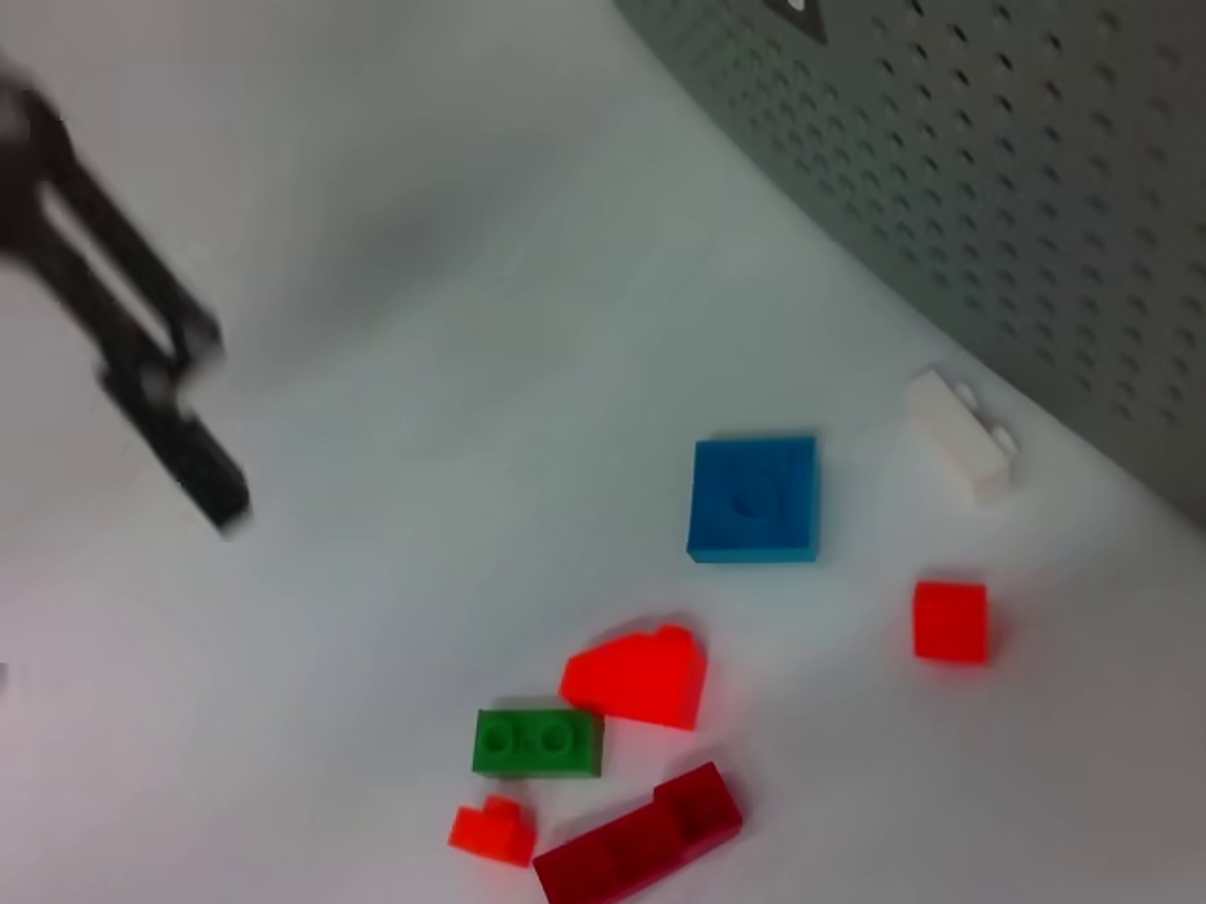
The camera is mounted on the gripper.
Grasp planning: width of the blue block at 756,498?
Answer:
3.3 centimeters
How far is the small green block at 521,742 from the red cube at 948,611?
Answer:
10.9 centimeters
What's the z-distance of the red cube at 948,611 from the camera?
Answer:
26.4 centimeters
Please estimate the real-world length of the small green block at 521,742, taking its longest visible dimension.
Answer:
3.3 centimeters
